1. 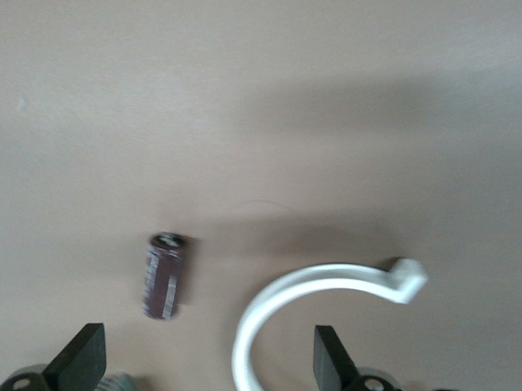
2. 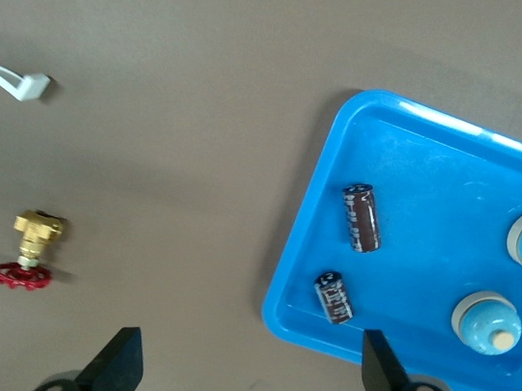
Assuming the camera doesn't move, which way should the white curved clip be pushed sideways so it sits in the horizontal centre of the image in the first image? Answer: left
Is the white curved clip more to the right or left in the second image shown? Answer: left
